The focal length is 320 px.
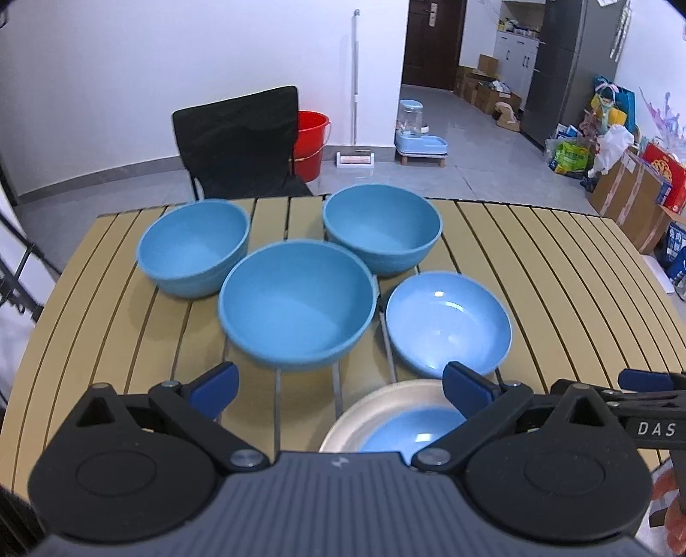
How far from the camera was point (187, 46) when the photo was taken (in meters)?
1.100

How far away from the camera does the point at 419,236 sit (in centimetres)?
42.3

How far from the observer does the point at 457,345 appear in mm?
339

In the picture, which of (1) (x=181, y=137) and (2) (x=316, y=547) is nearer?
(2) (x=316, y=547)

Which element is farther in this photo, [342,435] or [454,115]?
[454,115]

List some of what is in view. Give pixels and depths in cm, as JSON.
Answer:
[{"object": "smaller blue plate", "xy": [412, 433], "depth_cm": 25.5}, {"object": "shallow blue plate", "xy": [448, 324], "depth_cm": 35.6}, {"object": "cream plate", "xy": [373, 414], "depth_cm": 27.3}, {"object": "red bucket", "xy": [311, 144], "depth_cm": 133.8}, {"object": "black chair", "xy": [240, 142], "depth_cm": 78.8}]

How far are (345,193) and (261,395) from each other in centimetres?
27.4

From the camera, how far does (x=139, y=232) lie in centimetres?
46.7

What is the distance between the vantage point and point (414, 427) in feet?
0.833

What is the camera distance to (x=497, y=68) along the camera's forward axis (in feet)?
9.325

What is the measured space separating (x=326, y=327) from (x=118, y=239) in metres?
0.408

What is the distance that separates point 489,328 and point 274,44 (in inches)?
60.37

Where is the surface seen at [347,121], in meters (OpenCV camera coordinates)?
(0.017, -0.857, 1.500)

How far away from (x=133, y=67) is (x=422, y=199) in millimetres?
1748

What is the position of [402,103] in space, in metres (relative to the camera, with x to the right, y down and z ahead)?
(0.310, -0.979, 1.492)

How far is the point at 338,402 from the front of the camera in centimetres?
29.8

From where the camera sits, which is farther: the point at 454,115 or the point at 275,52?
the point at 454,115

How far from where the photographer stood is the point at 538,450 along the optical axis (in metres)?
0.054
